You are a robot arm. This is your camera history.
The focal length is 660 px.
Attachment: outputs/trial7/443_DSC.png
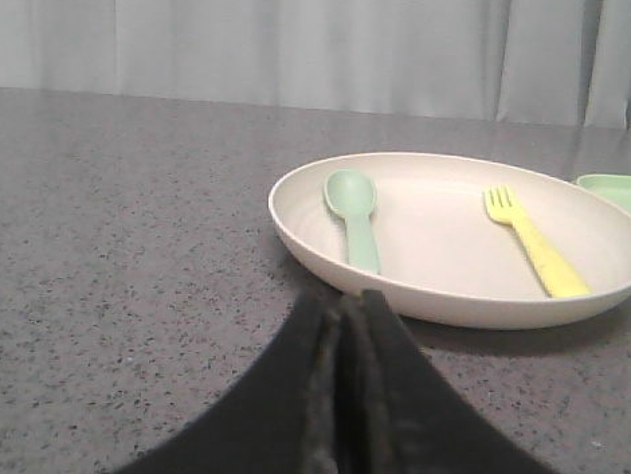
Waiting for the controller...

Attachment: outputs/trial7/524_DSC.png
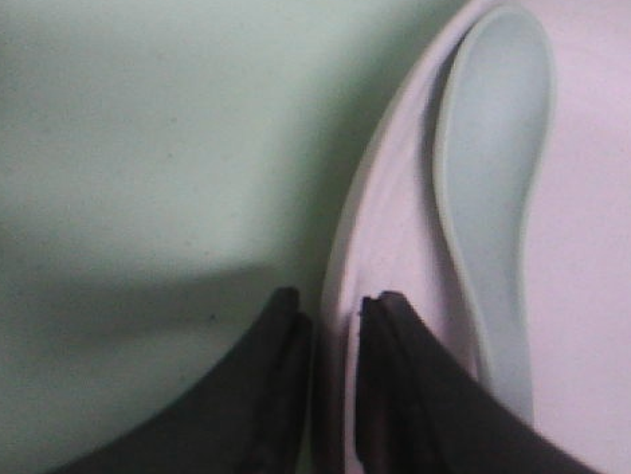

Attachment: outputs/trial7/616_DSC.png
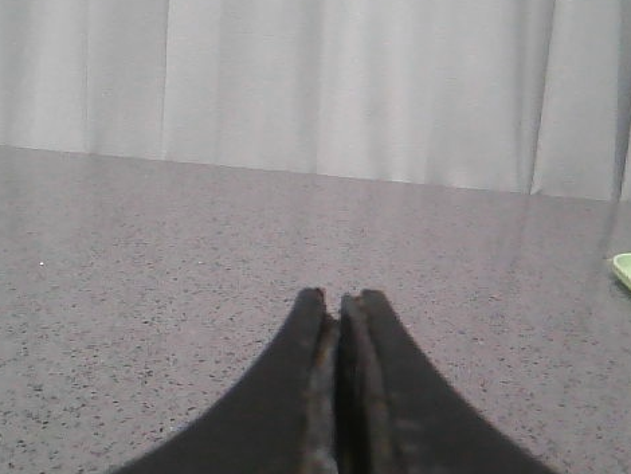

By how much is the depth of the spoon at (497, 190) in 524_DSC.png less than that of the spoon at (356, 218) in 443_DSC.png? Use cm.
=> 25.6 centimetres
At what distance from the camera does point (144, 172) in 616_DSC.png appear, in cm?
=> 73.2 centimetres
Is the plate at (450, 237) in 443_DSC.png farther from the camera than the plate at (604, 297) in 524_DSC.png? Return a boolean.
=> true
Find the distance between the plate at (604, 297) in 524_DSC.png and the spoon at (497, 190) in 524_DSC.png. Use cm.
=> 6.1 centimetres
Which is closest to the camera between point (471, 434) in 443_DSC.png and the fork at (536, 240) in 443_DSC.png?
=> point (471, 434) in 443_DSC.png
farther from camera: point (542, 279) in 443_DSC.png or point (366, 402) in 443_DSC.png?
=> point (542, 279) in 443_DSC.png
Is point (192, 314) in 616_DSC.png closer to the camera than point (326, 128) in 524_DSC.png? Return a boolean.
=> false
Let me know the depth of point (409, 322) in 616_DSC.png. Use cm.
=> 42.7 centimetres
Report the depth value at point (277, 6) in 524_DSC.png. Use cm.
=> 14.3 centimetres
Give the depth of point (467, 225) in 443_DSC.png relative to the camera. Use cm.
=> 44.1 centimetres
